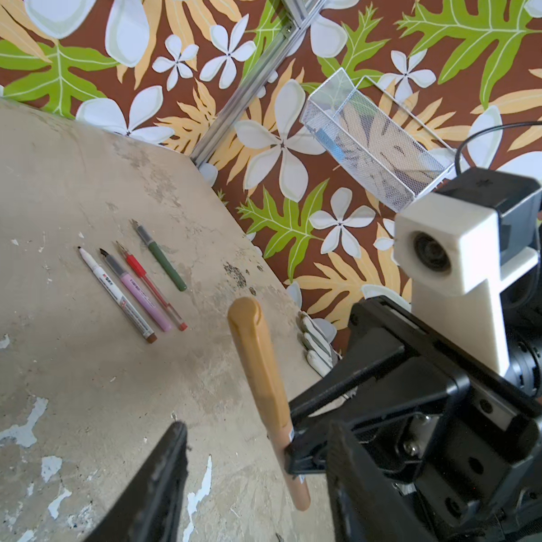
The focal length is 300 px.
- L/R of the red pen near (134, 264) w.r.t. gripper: left
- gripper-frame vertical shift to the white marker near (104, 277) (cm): 7.4 down
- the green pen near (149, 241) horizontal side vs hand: left
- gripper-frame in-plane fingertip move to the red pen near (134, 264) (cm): 15.6 to the left and 8.3 down
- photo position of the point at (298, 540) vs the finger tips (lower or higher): lower
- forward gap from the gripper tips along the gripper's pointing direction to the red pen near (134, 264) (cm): 28.4
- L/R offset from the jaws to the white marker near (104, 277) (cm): 17.0 to the left
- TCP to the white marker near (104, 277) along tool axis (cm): 23.5
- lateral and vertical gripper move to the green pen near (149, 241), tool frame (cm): 15.5 to the left and 7.8 down
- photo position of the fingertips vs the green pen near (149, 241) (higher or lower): lower
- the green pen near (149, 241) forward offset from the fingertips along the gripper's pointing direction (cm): 34.3
